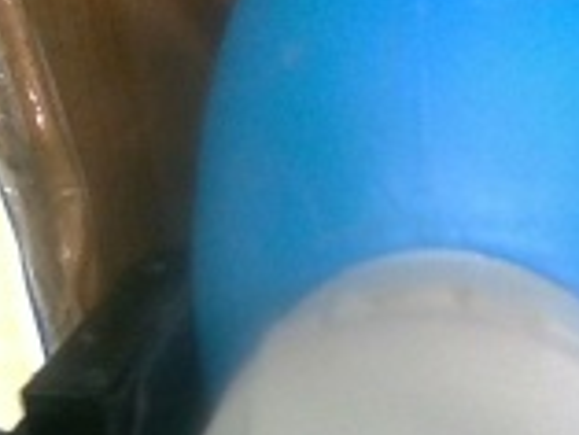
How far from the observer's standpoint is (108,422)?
6.9cm

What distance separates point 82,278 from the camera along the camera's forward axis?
0.079 metres

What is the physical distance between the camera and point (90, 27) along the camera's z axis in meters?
0.094

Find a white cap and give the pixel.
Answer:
(459, 259)

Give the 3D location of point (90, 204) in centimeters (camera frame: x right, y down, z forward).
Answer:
(-2.1, -0.1, 9.0)

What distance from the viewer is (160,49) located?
0.364ft

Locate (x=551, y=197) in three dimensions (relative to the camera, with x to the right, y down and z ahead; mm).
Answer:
(22, -2, 66)

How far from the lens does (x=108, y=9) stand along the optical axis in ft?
0.325

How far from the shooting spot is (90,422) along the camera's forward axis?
0.069m

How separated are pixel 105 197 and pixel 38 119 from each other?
0.49 inches

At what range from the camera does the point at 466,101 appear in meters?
0.068

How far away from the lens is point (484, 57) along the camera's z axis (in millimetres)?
69
